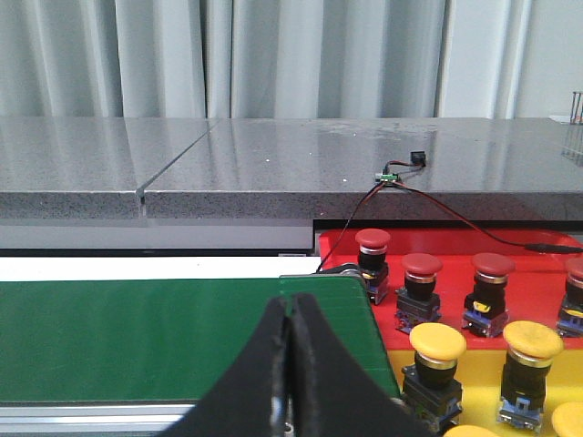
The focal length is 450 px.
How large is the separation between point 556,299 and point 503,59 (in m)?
0.81

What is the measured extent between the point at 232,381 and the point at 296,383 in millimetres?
22

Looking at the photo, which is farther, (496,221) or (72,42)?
(72,42)

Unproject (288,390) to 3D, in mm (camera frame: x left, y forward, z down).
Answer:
(0, 88, 36)

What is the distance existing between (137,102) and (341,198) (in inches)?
32.36

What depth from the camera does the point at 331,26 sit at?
1.15m

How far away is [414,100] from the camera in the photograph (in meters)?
1.20

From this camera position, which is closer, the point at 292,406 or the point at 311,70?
the point at 292,406

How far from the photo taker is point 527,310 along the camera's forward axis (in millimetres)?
480

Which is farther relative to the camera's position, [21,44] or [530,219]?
[21,44]

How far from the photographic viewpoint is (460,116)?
1186mm

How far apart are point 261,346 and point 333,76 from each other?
46.75 inches

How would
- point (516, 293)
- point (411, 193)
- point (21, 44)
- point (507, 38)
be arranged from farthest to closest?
point (21, 44) > point (507, 38) > point (411, 193) > point (516, 293)

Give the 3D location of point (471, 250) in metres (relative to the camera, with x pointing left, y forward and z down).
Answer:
(-0.244, 0.601, 0.057)

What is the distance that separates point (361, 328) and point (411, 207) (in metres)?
0.27

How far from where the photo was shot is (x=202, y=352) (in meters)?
0.32

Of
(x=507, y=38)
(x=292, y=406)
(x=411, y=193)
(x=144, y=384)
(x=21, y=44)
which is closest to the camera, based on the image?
(x=292, y=406)

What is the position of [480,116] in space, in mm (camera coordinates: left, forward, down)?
(-501, 1179, -238)

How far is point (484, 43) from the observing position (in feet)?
3.68

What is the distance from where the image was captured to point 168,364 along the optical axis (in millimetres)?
305

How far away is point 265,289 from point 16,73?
1164 millimetres

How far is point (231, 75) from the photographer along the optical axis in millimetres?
1162

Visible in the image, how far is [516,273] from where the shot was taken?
21.94 inches
